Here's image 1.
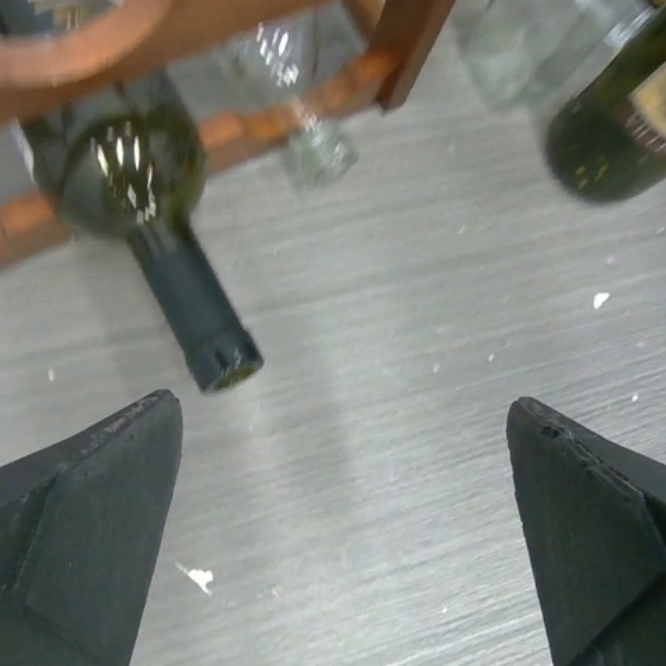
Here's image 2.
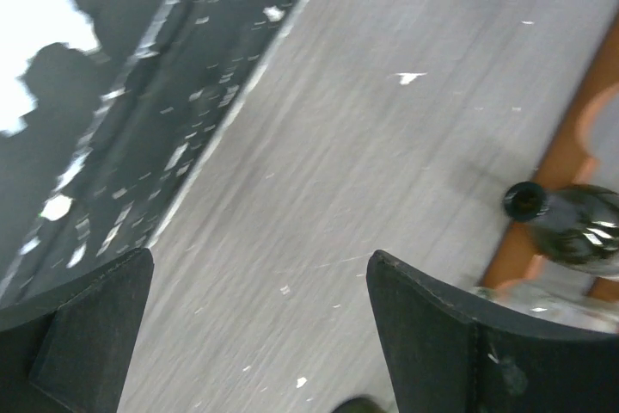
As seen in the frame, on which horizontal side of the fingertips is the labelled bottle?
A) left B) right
B
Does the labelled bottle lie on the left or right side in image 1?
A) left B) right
A
